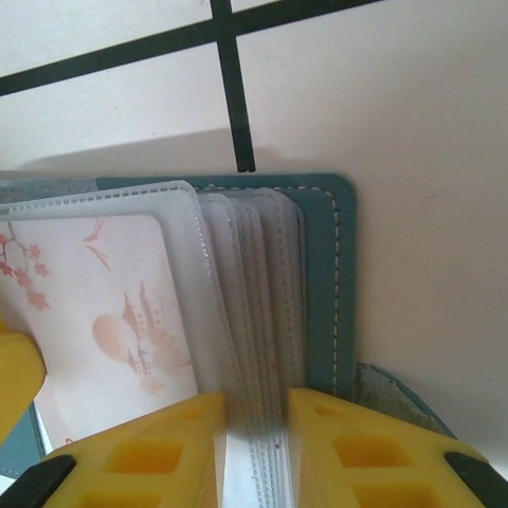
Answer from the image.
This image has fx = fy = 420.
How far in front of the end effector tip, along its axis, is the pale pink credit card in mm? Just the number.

11

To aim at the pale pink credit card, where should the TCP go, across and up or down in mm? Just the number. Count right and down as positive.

-38, -27

